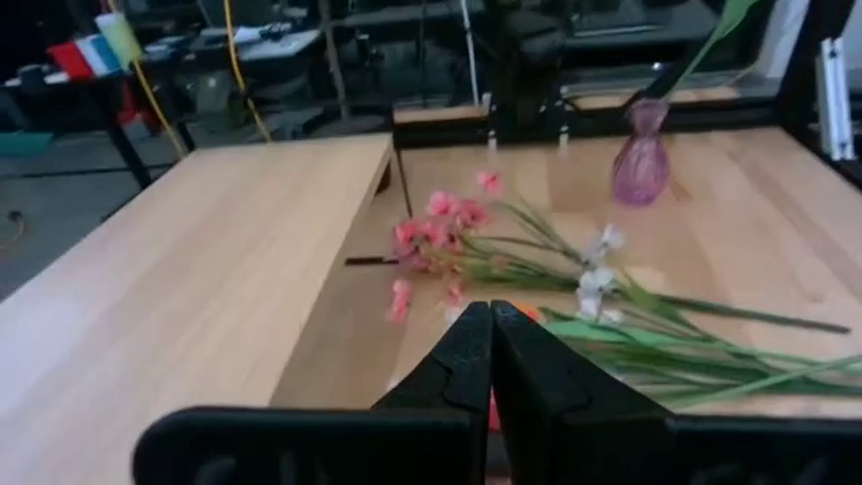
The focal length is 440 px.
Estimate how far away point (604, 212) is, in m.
0.504
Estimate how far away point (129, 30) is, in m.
1.975
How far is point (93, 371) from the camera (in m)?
0.190
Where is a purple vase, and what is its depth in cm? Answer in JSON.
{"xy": [641, 167], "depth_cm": 47.9}
